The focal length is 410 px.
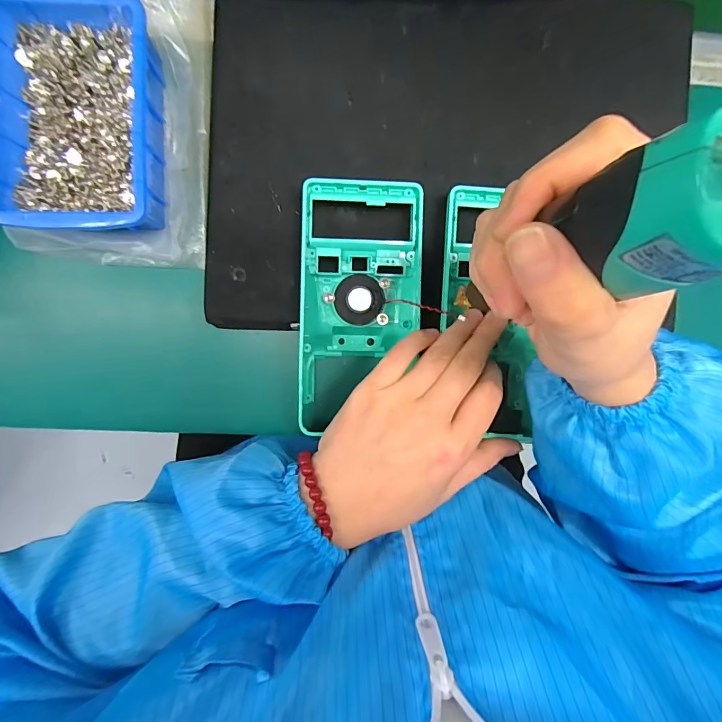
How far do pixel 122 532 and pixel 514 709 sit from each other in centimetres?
23.4

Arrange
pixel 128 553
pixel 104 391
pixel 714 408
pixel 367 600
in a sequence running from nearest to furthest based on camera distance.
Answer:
pixel 714 408 → pixel 367 600 → pixel 128 553 → pixel 104 391

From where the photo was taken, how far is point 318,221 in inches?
11.05

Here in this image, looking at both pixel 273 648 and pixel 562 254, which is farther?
pixel 273 648

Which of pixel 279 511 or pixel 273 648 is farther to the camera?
pixel 279 511

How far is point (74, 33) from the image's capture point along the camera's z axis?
0.252 m

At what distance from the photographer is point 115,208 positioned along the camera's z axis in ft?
0.885

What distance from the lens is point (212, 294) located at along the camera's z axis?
288 mm

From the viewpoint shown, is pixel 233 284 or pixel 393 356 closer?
pixel 393 356

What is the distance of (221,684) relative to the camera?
0.195 meters

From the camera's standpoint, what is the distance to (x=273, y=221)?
10.92 inches

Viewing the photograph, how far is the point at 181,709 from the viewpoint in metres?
0.183

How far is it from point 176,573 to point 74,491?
1005 mm

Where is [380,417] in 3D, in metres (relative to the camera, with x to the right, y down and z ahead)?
(0.011, 0.032, 0.246)

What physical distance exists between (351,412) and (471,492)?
0.103 meters

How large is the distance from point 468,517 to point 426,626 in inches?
2.93

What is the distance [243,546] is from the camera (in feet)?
0.752

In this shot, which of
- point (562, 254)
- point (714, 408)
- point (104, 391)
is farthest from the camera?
point (104, 391)

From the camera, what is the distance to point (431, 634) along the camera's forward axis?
21.8cm

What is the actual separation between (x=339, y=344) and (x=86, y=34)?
27.2 cm

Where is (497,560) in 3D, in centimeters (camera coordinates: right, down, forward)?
(7.9, 11.5, 25.2)

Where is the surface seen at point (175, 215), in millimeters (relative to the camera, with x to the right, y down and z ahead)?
(-138, -109, 293)
